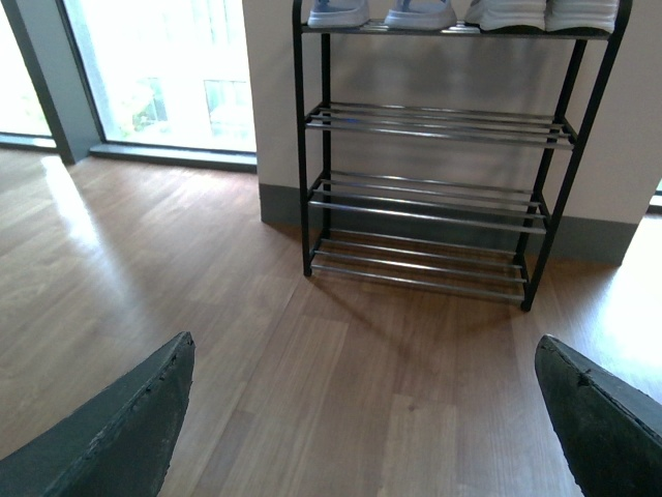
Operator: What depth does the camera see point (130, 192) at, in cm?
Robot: 135.9 centimeters from the camera.
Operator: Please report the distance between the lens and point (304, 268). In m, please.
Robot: Depth: 0.983 meters.
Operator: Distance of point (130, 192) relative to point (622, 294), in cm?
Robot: My estimate is 142.1 centimeters.
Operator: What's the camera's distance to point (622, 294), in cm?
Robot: Its depth is about 91.6 centimeters.
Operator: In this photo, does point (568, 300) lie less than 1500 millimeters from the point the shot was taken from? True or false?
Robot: true
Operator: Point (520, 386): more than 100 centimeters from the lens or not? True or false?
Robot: false
